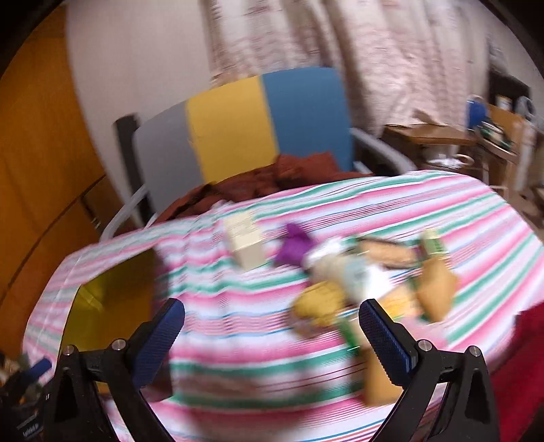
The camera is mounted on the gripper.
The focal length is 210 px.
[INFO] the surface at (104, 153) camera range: 1087 mm
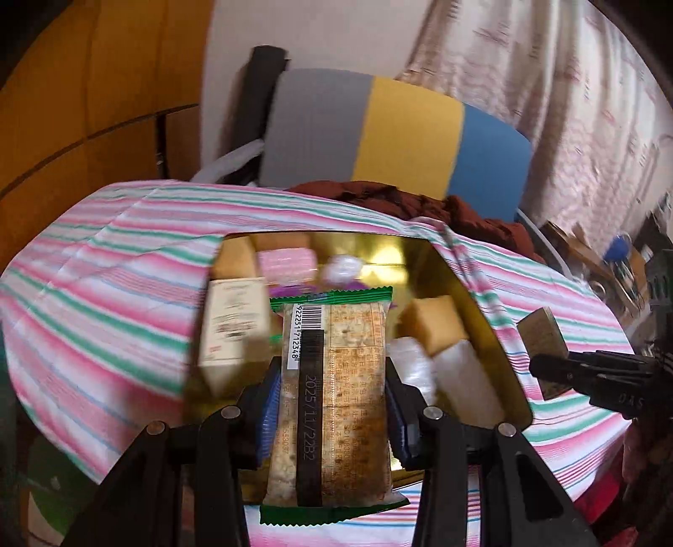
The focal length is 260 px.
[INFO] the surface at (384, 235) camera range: 330 mm
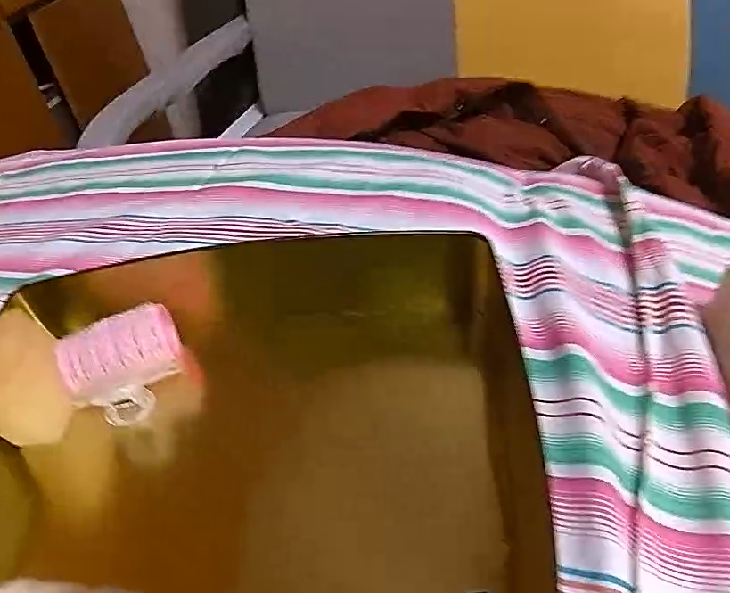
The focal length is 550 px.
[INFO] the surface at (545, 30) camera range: 763 mm
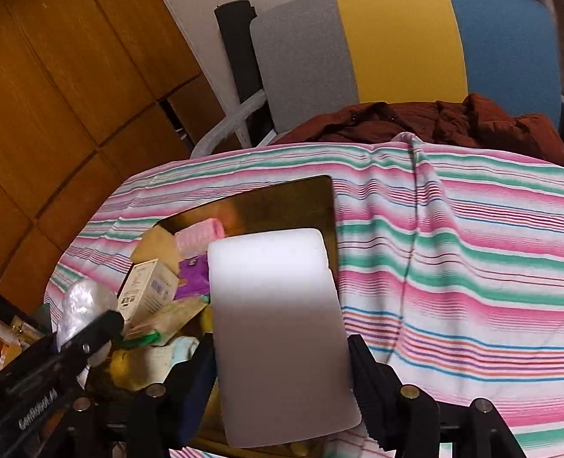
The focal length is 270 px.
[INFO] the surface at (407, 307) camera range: 203 mm
